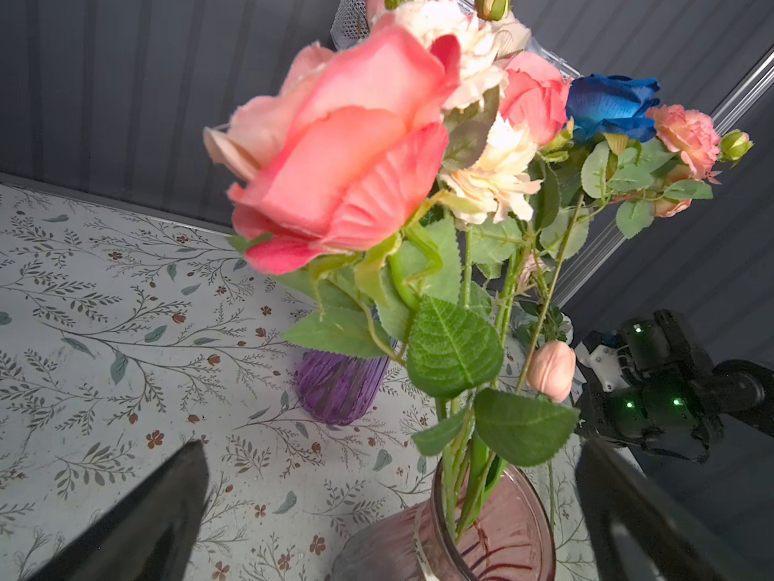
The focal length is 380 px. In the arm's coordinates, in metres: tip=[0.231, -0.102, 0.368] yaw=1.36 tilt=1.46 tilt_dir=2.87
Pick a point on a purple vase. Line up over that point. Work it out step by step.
Purple vase: pixel (337, 379)
Where the gripper would land: below the picture
Gap right in the picture ≈ 0.065 m
Gap up in the picture ≈ 0.240 m
Picture right, in the arm's axes = (cos(yaw), sin(yaw)) = (cos(1.36), sin(1.36)) = (0.209, 0.978)
Picture up, in the arm's axes = (-sin(yaw), cos(yaw)) = (-0.978, 0.209)
Move = gap right × picture right + gap up × picture up = 0.065 × (0.209, 0.978) + 0.240 × (-0.978, 0.209) = (-0.221, 0.114) m
Goal = tip + move = (0.231, -0.102) + (-0.221, 0.114) = (0.010, 0.012) m
Distance to move = √((-0.221)² + 0.114²) = 0.249 m
Lined up before the move (within 0.02 m)? 0.249 ≥ 0.02, so no
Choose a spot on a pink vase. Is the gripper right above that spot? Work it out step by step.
Pink vase: pixel (404, 549)
Where the gripper would land: below the picture
Gap right in the picture ≈ 0.116 m
Gap up in the picture ≈ 0.067 m
Picture right, in the arm's axes = (cos(yaw), sin(yaw)) = (cos(1.36), sin(1.36)) = (0.209, 0.978)
Picture up, in the arm's axes = (-sin(yaw), cos(yaw)) = (-0.978, 0.209)
Move = gap right × picture right + gap up × picture up = 0.116 × (0.209, 0.978) + 0.067 × (-0.978, 0.209) = (-0.041, 0.127) m
Goal = tip + move = (0.231, -0.102) + (-0.041, 0.127) = (0.190, 0.025) m
Distance to move = √((-0.041)² + 0.127²) = 0.133 m
Lined up (within 0.02 m)? 0.133 ≥ 0.02, so no
